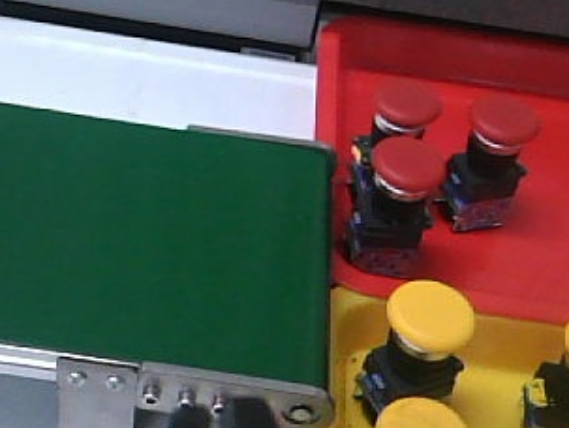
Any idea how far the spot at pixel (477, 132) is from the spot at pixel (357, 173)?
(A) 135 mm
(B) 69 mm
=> B
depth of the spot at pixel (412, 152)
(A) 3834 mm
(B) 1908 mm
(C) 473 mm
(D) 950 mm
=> C
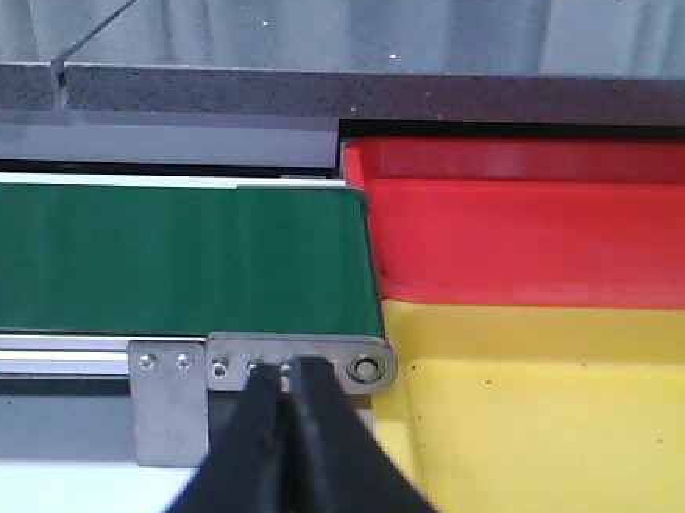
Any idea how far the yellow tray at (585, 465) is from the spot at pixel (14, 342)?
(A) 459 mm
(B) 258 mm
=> B
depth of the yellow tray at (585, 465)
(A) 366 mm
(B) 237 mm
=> A
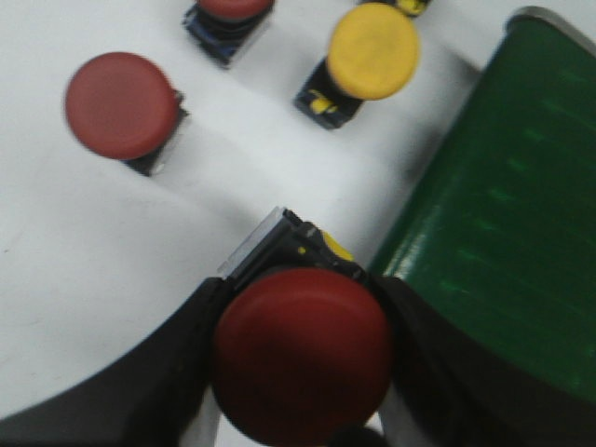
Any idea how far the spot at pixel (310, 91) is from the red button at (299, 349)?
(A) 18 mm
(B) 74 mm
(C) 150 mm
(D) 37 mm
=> C
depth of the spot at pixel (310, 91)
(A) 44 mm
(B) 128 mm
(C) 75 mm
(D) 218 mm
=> D
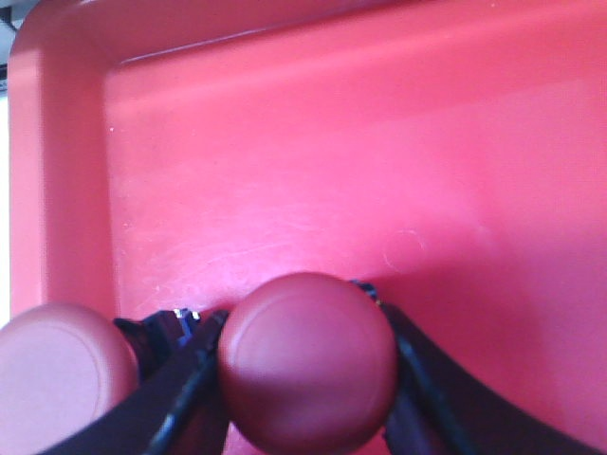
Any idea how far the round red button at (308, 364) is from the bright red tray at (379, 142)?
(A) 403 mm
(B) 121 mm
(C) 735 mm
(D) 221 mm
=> B
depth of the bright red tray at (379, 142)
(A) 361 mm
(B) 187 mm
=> B
